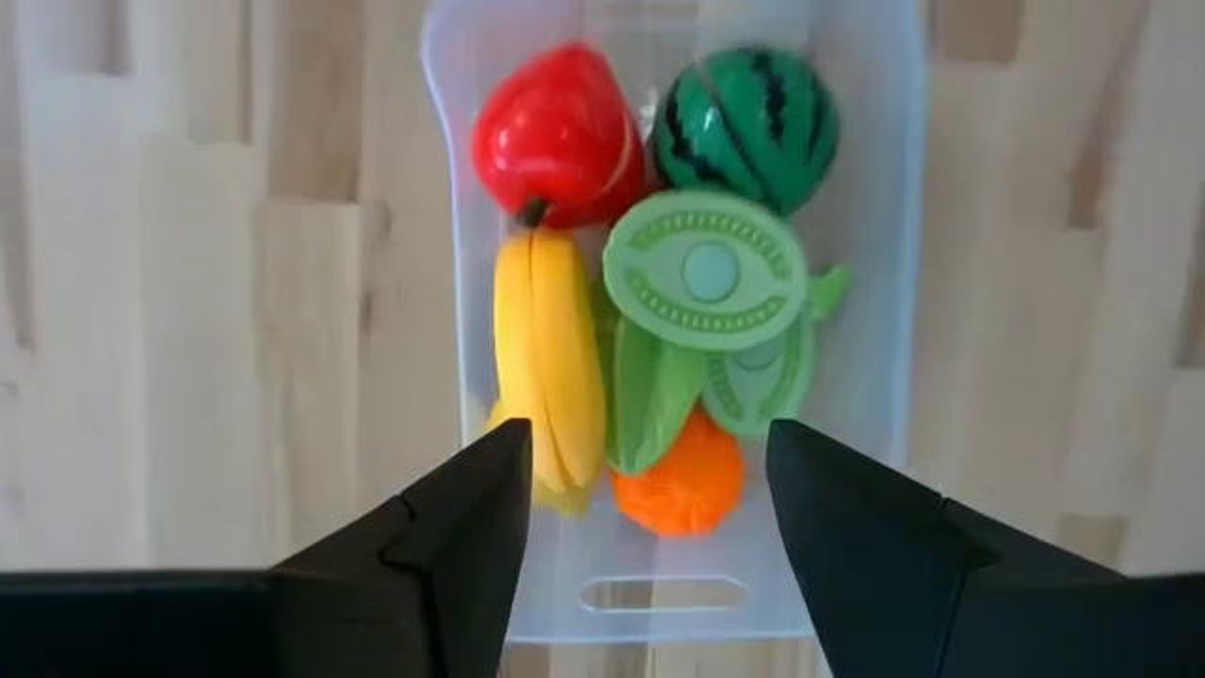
If the yellow banana were nudged slightly to the right from the camera's view, would the yellow banana and the striped watermelon end up closer together or further apart? closer together
With left and right reversed by mistake, which of the red pepper @ (556,132) or the striped watermelon would be picked as 'the one on the left'? the striped watermelon
Moving your eyes downward from the top of the picture, which do you hit first: the orange @ (678,488) or the yellow banana? the yellow banana
